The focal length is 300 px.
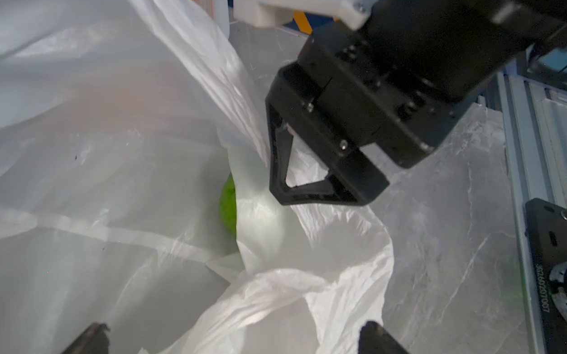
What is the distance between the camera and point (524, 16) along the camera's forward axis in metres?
0.111

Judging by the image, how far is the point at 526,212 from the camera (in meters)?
0.384

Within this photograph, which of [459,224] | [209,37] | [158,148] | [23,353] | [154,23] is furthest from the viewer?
[459,224]

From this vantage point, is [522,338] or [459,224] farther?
[459,224]

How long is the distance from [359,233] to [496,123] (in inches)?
14.17

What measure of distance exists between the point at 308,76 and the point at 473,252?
288 mm

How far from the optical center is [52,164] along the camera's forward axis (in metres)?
0.266

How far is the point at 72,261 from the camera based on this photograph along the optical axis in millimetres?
233

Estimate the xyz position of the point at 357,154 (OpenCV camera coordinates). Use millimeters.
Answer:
(33, -10, 147)

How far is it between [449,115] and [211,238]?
0.205 metres

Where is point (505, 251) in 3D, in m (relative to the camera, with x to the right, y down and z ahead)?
(0.220, 0.069, 0.352)

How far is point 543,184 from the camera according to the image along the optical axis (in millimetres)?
416

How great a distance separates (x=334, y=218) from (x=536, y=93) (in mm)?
470

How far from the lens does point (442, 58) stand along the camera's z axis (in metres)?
0.125

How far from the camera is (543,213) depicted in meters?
0.379

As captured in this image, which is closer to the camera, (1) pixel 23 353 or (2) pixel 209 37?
(2) pixel 209 37

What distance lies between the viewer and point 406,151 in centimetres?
12.6
